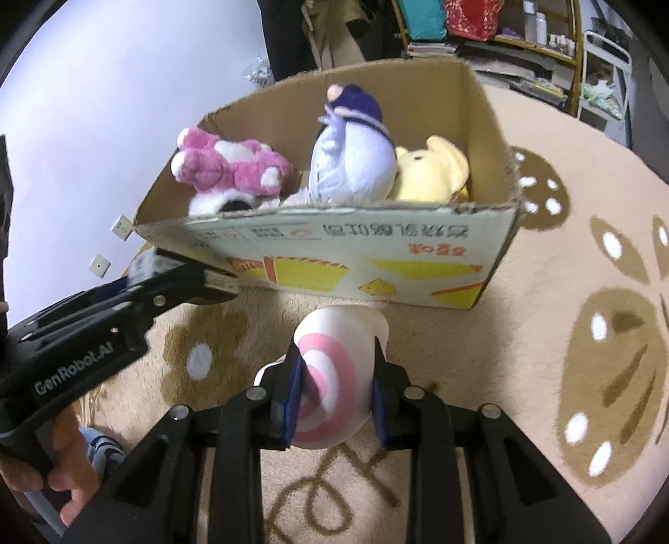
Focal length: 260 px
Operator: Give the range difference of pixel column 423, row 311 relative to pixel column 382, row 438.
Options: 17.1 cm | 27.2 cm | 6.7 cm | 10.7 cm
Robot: 10.7 cm
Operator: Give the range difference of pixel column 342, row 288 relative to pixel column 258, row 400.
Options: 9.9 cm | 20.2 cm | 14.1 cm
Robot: 9.9 cm
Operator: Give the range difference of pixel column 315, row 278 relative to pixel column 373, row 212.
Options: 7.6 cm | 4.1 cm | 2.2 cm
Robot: 7.6 cm
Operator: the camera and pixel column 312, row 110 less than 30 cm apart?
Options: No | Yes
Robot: Yes
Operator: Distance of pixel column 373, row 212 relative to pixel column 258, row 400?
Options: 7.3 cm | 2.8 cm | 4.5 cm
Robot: 7.3 cm
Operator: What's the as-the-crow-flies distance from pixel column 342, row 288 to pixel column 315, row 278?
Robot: 2.0 cm
